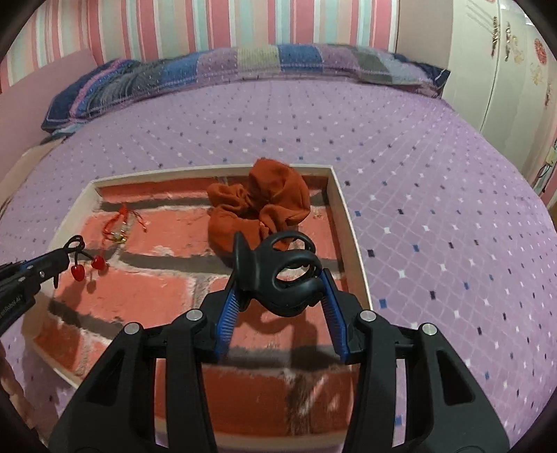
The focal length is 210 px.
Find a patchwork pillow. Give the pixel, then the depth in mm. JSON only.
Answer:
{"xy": [244, 66], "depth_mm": 664}

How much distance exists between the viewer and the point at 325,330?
14.3 centimetres

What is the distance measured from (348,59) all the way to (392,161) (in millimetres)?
708

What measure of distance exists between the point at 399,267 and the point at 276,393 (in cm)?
15.0

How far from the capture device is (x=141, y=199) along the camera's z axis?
24.0cm

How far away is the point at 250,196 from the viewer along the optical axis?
0.647 ft

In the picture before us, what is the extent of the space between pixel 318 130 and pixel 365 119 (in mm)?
141

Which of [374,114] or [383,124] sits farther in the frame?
[374,114]

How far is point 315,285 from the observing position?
0.10 metres

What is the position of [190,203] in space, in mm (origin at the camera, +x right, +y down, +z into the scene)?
(-100, -22, 233)

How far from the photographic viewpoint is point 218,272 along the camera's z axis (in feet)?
0.58

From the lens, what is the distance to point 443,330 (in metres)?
0.13

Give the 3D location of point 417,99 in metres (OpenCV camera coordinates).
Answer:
(0.559, -0.490, 0.625)

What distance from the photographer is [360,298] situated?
13.7 centimetres

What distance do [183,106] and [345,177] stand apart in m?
0.52

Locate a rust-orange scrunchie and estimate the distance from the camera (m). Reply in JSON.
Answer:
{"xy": [259, 206], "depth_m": 0.195}

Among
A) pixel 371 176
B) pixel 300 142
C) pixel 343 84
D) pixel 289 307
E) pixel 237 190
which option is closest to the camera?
pixel 289 307

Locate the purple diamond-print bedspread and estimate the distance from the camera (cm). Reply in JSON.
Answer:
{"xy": [435, 209], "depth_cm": 22.1}

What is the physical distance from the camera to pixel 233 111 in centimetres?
43.3

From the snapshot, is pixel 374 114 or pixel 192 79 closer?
pixel 374 114

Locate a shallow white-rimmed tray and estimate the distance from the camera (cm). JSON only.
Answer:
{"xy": [343, 216], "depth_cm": 18.4}
